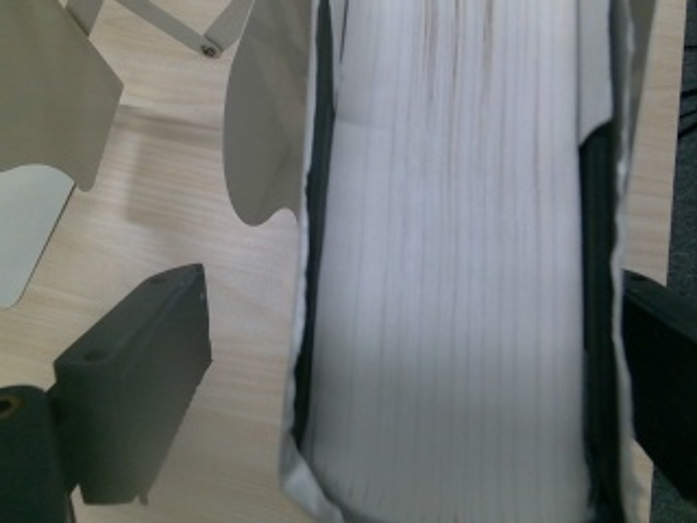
Quick one: depth of the thick white book located at (451,273)?
A. 9 cm
B. 5 cm
=> A
Distance from camera to the surface at (151,210): does it exceed 20 cm?
A. No
B. Yes
=> B
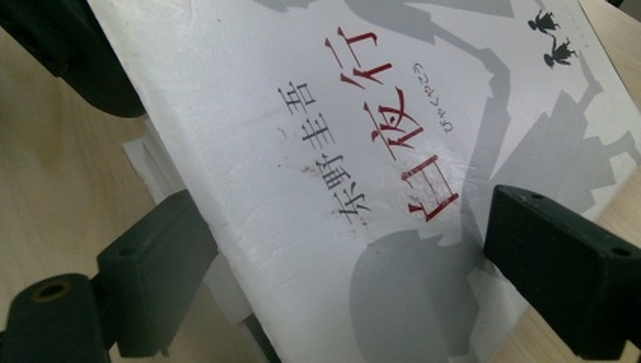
Quick one: depth of the surface at (283,130)?
A. 8 cm
B. 14 cm
=> A
Distance from camera to the cover located at (303,114): does it exceed 20 cm?
A. No
B. Yes
=> A
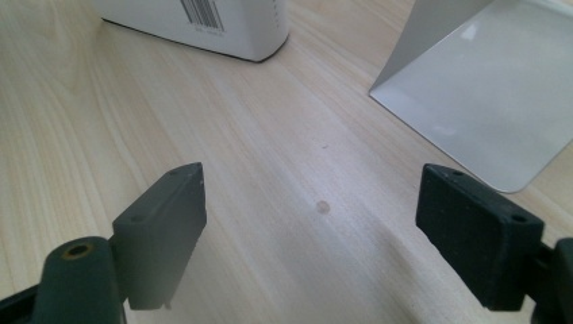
Quick one: depth of the barcode located at (200,14)?
A. 17 cm
B. 32 cm
C. 58 cm
D. 9 cm
=> A
Distance from camera to the surface at (139,204): does it exceed 9.2 cm?
A. No
B. Yes
=> A
